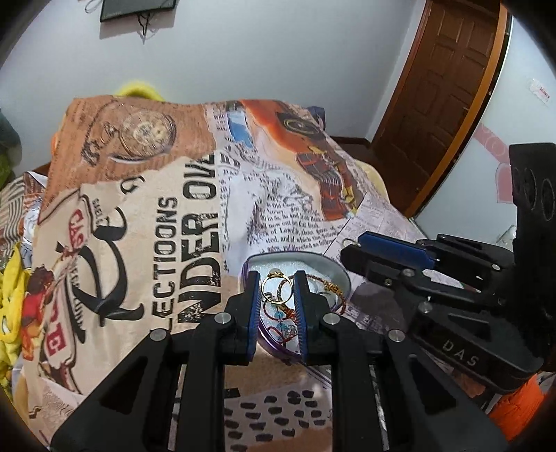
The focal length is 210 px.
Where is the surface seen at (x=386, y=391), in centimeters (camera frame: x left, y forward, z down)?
(-3.7, 5.0, 5.8)

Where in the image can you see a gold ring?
(275,288)

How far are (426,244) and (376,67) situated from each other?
2008 millimetres

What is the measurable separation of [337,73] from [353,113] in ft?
1.586

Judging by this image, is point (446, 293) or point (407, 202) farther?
point (407, 202)

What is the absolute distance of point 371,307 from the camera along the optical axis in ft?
0.679

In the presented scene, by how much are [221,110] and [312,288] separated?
63.0 cm

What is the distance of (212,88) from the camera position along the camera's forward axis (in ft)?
3.436

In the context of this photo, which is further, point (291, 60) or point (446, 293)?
point (291, 60)

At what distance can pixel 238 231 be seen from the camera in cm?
22.0

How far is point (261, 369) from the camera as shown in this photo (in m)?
0.149

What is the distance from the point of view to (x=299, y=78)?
1238mm

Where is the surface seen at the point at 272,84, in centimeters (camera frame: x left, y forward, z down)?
(4.0, 119.9, -92.4)

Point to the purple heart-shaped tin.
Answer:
(335, 267)

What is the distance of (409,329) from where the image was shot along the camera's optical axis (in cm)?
7.6

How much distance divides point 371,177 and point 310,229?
325 mm

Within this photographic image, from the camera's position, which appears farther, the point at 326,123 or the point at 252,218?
the point at 326,123

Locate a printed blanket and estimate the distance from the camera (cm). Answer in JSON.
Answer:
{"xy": [146, 222], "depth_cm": 19.5}

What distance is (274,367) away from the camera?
154 mm

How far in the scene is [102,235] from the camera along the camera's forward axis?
6.39 inches
